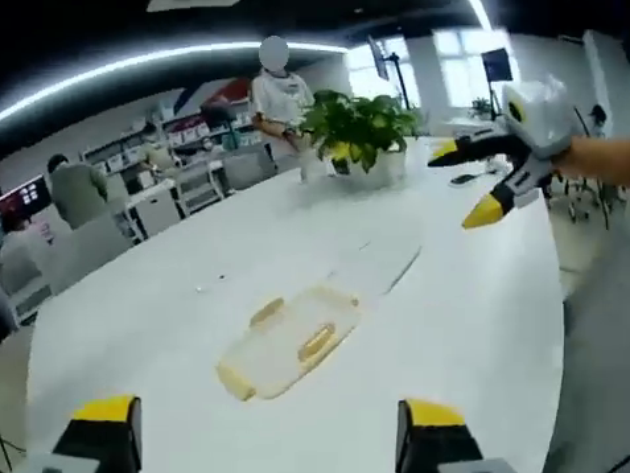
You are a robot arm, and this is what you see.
How far is the potted plant seen at (362, 130) from where the picture was taken in centimetres? Leave out the unit.
75.7
Which is nearer to us in this shot, the spot at (344, 426) or the food container seen at (291, 341)?
spot at (344, 426)
Work out how far the spot at (274, 292) is from the camera's viewpoint. (in centimetres) Leave out the unit.
45.1
